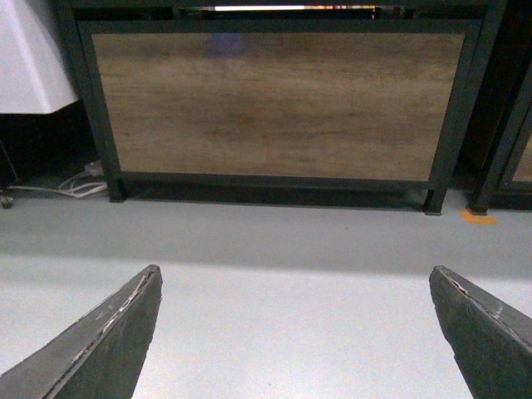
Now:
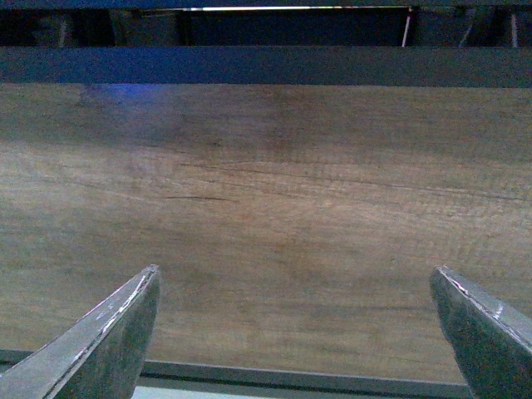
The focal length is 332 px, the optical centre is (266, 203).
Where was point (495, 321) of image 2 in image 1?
on the gripper
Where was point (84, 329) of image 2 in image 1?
on the gripper
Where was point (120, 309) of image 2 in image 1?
on the gripper
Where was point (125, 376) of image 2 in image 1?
on the gripper
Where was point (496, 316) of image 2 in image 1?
on the gripper
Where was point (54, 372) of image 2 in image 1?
on the gripper
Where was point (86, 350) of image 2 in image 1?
on the gripper
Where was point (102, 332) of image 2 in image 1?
on the gripper
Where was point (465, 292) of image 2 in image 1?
on the gripper
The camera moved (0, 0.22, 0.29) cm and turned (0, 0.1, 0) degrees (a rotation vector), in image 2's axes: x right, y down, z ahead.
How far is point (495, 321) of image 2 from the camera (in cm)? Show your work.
Match in image 1: it moves with the camera, so can't triangulate
Depth: about 7.5 cm
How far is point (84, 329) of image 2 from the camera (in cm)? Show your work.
Match in image 1: it moves with the camera, so can't triangulate
Depth: about 7.1 cm
